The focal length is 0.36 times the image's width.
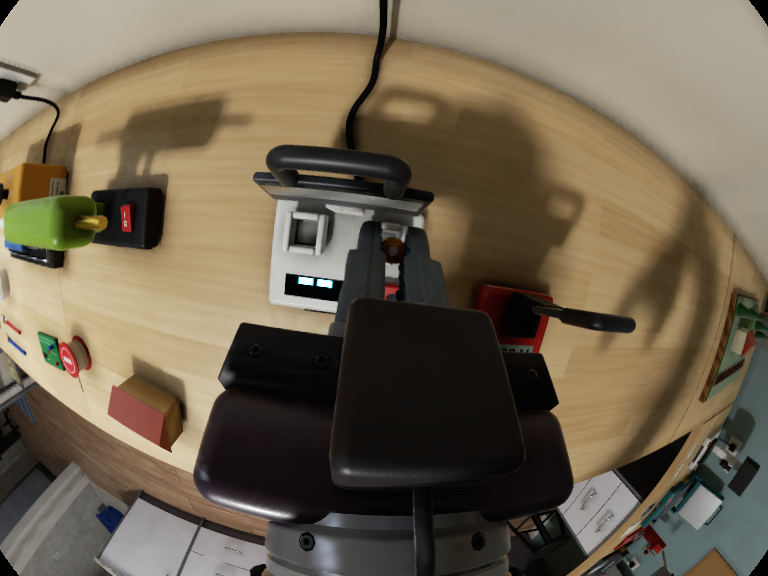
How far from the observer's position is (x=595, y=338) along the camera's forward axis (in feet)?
0.888

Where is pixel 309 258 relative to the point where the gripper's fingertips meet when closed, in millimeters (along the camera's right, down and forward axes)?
(-62, 1, 58)

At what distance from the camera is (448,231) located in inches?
9.24

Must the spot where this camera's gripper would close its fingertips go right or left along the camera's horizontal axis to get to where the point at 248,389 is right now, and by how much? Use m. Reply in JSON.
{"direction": "left", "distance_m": 0.037}

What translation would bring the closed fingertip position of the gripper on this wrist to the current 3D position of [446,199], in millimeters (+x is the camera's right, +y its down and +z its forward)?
(50, -52, 72)

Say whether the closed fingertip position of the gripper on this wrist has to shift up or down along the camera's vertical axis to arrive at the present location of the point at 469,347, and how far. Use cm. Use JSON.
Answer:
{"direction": "down", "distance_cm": 3.5}

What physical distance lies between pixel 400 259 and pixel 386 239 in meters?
0.012

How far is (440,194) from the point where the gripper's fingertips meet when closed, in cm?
10.1

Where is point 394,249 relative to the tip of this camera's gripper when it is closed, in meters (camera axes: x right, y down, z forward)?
(0.001, 0.005, -0.019)

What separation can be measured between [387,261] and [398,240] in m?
0.012

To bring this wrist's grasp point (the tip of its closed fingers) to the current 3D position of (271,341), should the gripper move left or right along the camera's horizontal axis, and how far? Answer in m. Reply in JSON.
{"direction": "left", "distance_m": 0.034}

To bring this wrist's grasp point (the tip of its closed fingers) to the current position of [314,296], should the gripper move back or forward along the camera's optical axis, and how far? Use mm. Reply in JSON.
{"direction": "forward", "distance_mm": 64}

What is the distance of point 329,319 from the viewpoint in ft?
0.803

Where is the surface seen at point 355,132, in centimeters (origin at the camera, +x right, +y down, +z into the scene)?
(-2.4, -13.2, 21.2)

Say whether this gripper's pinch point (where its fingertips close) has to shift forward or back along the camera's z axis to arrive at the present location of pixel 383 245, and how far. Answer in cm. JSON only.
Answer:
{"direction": "back", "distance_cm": 1.9}

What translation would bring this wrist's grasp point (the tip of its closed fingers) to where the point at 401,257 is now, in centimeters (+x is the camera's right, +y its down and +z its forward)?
(0.5, 0.9, -1.7)

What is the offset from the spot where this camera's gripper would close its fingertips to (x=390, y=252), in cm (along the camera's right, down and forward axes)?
(-0.1, 0.7, -1.9)

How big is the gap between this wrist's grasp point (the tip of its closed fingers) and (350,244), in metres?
0.066

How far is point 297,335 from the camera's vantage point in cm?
7.3
